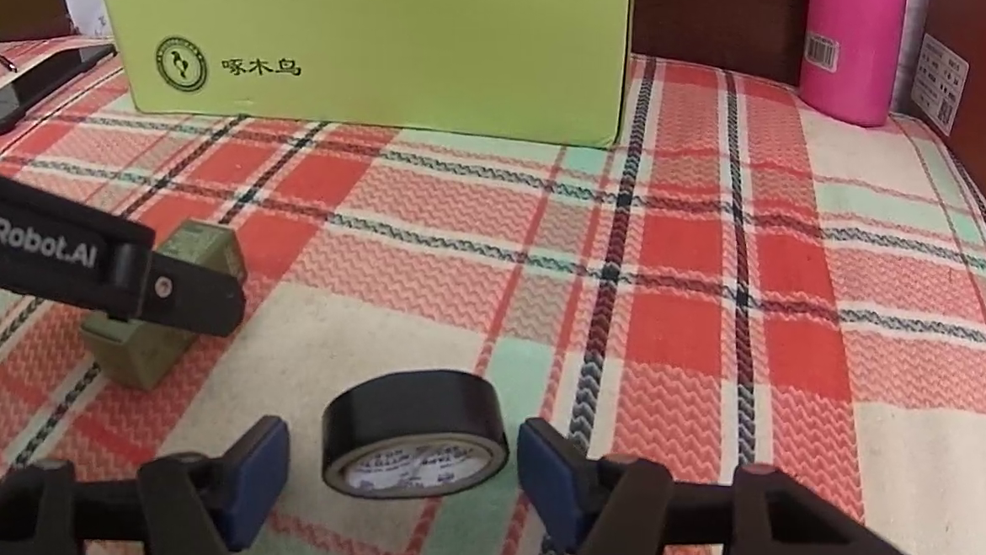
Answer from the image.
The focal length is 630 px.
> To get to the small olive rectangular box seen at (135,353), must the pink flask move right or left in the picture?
left
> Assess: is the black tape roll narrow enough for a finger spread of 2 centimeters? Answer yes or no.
No.
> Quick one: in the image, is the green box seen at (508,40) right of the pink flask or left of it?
left
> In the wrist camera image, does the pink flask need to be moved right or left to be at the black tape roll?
left
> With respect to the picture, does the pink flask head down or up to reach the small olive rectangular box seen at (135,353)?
down
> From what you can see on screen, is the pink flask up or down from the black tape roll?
up
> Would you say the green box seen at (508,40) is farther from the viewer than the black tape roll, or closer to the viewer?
farther
